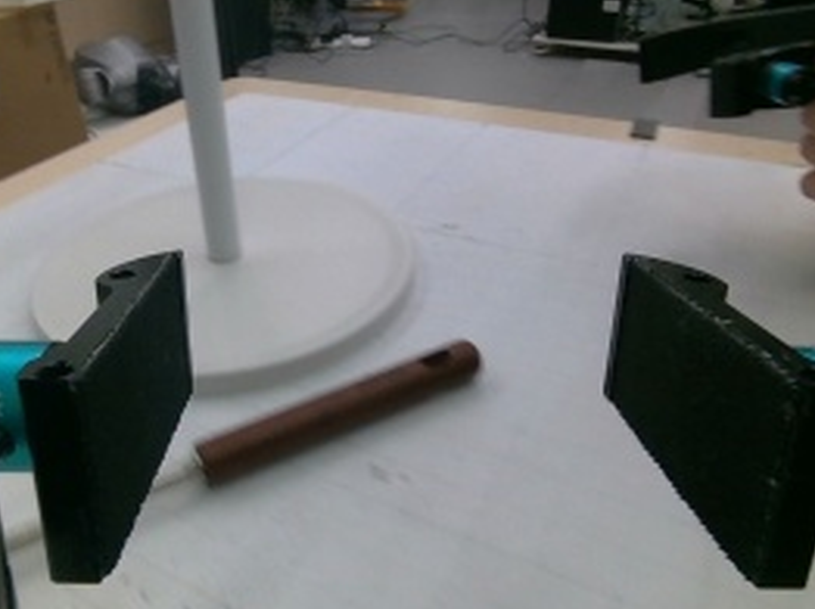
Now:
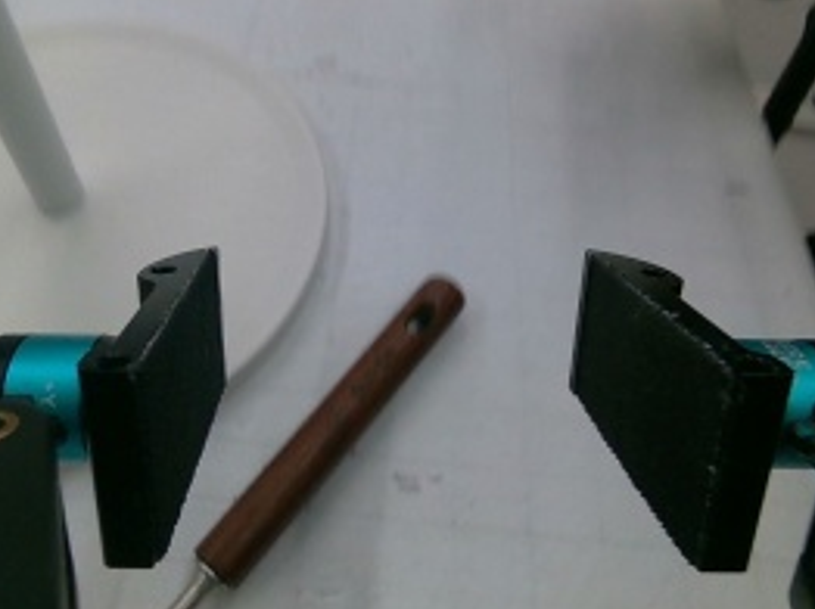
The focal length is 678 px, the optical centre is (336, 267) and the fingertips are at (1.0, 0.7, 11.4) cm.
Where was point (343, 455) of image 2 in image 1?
[336, 437]
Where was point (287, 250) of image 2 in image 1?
[358, 308]
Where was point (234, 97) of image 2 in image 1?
[368, 226]
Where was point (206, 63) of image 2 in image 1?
[359, 207]
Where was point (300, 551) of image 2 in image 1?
[275, 488]
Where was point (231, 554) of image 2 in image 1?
[220, 451]
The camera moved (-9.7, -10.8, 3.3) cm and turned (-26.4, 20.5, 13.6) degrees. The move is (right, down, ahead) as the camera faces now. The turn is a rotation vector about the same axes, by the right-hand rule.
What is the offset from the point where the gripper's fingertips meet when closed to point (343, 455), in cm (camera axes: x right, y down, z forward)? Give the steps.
In image 1: (336, 437)
Lens distortion: small
Without the rotation = (336, 437) rotated by (26.4, -20.5, -13.6) degrees = (86, 145)
Disparity in y = 145 - 455 = -310 px
Pixels from centre = 145 - 267 = -122 px
Depth = (focal length × move down - pixels from centre × move ahead) / disparity = (678 × (-10.8) - (-122) × 3.3) / (-310) = (-7322.4 - (-402.6)) / (-310) = -6919.8 / (-310) = 22.3 cm
Right of the camera = (x - centre x) × depth / focal length = (343 - 336) × 22.3 / 678 = 0.2 cm
Down from the camera = (y - centre y) × depth / focal length = (455 - 267) × 22.3 / 678 = 6.2 cm
Offset = (right, down, depth) - fingertips = (0.2, 6.2, 22.3) - (1.0, 0.7, 11.4) = (-0.8, 5.5, 10.9) cm
Between the fingers? no
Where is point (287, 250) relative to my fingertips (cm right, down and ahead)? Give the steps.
In image 1: (358, 308)
Lens distortion: small
Without the rotation = (358, 308) rotated by (26.4, -20.5, -13.6) degrees = (65, -2)
Disparity in y = -2 - 250 = -252 px
Pixels from centre = -2 - 267 = -269 px
Depth = (focal length × move down - pixels from centre × move ahead) / disparity = (678 × (-10.8) - (-269) × 3.3) / (-252) = (-7322.4 - (-887.7)) / (-252) = -6434.7 / (-252) = 25.5 cm
Right of the camera = (x - centre x) × depth / focal length = (287 - 336) × 25.5 / 678 = -1.8 cm
Down from the camera = (y - centre y) × depth / focal length = (250 - 267) × 25.5 / 678 = -0.6 cm
Offset = (right, down, depth) - fingertips = (-1.8, -0.6, 25.5) - (1.0, 0.7, 11.4) = (-2.8, -1.3, 14.1) cm
Between the fingers? no
